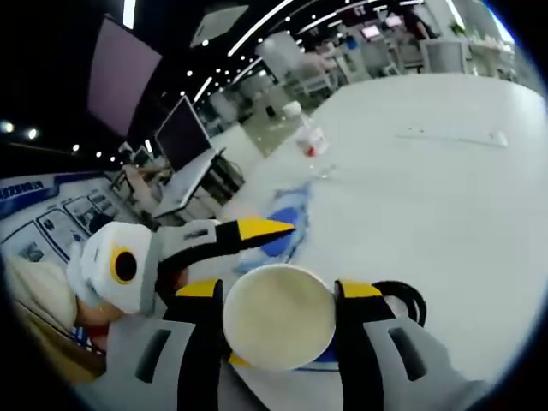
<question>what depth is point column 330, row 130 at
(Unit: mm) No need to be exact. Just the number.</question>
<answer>535</answer>
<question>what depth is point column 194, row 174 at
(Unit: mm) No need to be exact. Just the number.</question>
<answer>538</answer>
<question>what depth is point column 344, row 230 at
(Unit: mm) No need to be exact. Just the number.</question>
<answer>270</answer>
